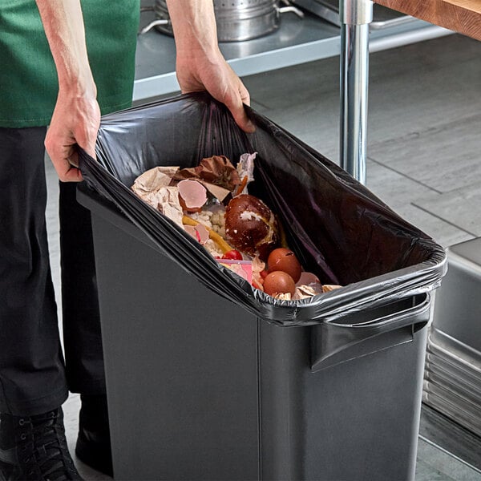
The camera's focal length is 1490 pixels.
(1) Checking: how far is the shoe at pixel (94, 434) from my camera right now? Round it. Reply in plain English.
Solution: The shoe at pixel (94, 434) is at a depth of 248 cm.
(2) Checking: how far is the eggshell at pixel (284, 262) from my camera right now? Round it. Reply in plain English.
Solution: The eggshell at pixel (284, 262) is at a depth of 209 cm.
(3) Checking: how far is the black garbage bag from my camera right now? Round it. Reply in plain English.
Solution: The black garbage bag is at a depth of 218 cm.
